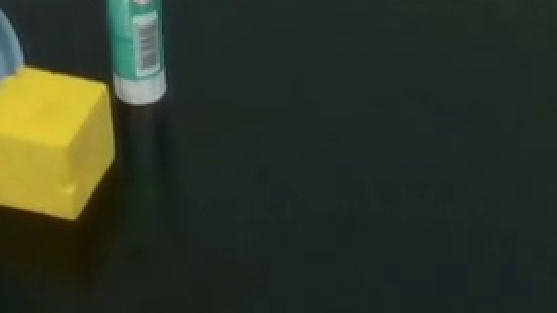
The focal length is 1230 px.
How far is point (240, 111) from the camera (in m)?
0.454
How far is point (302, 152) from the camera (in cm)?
44.0
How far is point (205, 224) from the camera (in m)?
0.410
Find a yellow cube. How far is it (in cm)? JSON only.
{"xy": [44, 129], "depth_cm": 39.0}
